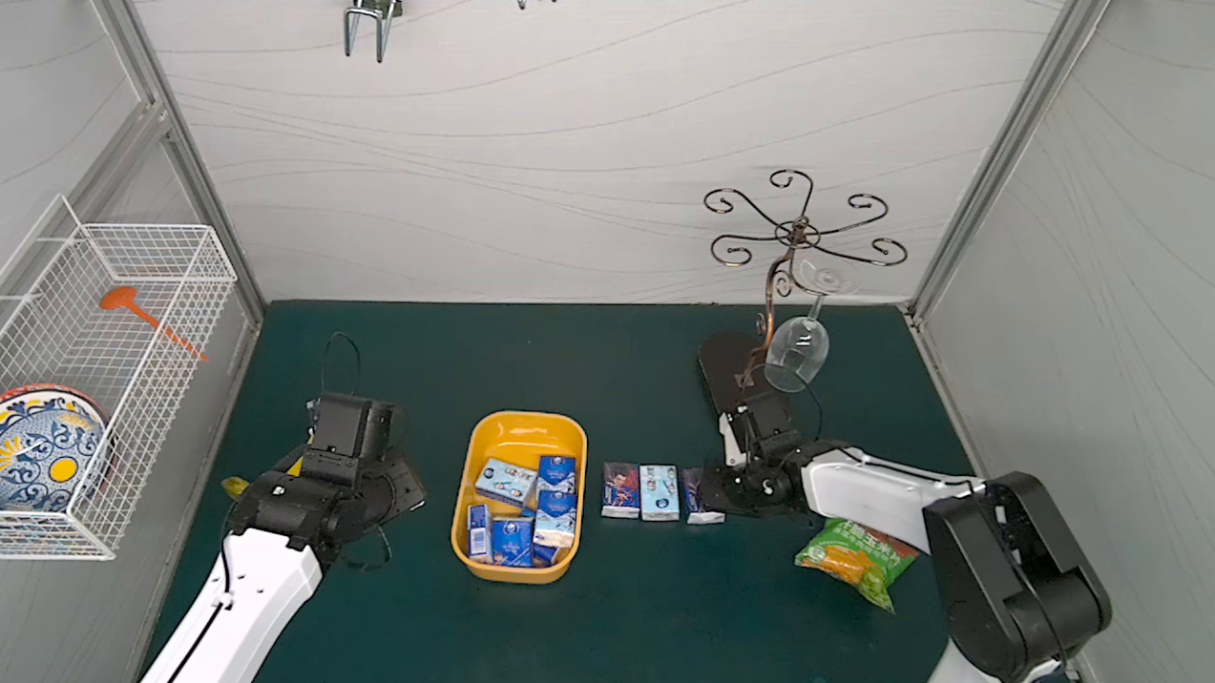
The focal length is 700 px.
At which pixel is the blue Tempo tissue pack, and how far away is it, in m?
(511, 539), 0.901 m
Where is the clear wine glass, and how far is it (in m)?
(796, 355), 0.903 m
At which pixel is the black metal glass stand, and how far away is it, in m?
(734, 375), 1.119 m
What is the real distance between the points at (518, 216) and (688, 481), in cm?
49.8
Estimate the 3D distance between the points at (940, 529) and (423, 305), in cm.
91.0
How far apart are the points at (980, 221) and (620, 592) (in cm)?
80.6
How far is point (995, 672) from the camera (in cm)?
49.6
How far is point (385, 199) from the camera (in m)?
1.088
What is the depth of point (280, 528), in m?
0.520
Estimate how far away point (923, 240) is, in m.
1.173
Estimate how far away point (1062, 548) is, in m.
0.508
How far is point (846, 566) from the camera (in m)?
0.880
